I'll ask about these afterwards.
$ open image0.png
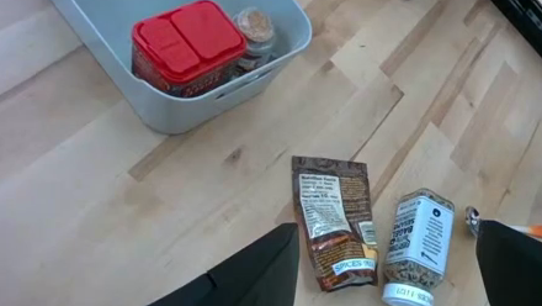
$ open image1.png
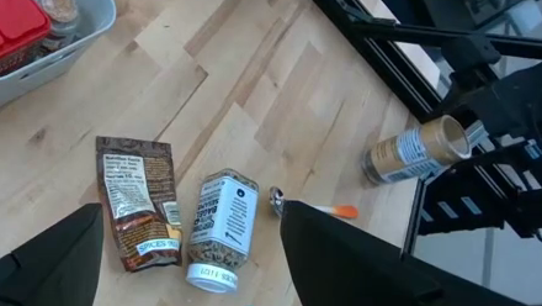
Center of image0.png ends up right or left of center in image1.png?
left
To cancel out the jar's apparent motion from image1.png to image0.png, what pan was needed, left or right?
right
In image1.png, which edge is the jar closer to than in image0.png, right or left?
left
